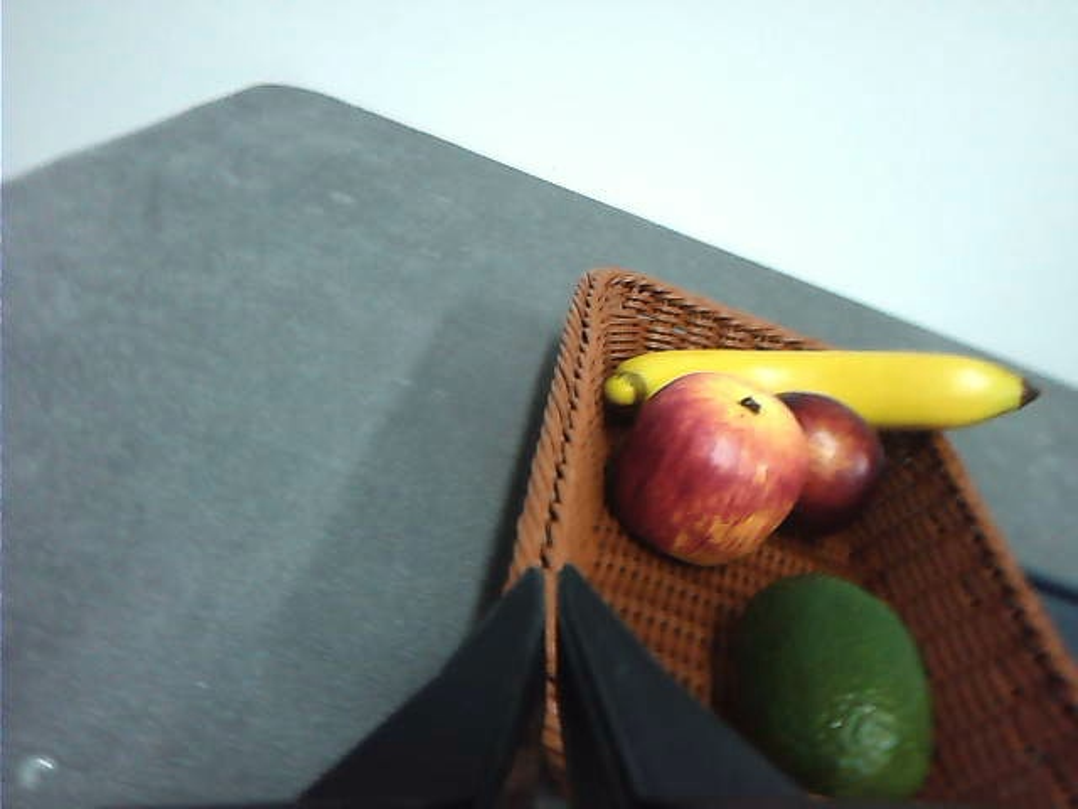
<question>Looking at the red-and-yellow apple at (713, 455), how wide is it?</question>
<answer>I'd estimate 6.6 centimeters.</answer>
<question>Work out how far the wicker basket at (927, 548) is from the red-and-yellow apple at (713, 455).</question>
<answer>They're about 12.7 centimeters apart.</answer>
